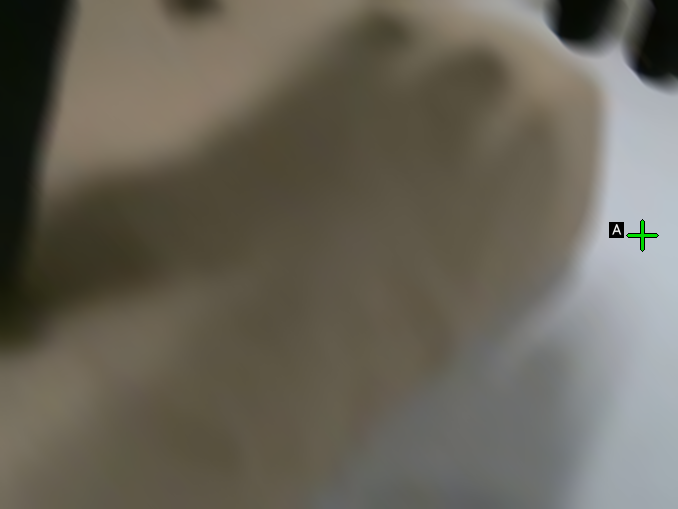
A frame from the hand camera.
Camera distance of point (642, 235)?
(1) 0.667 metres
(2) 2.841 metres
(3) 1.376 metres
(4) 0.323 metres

(4)

